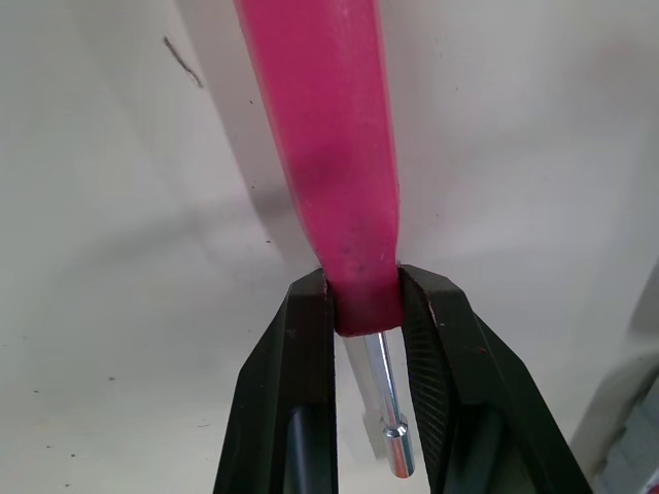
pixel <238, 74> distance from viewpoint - 0.074 m
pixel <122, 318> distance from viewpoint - 0.100 m
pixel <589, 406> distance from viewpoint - 0.144 m
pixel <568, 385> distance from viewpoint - 0.136 m
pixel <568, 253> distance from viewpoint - 0.106 m
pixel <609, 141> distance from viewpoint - 0.091 m
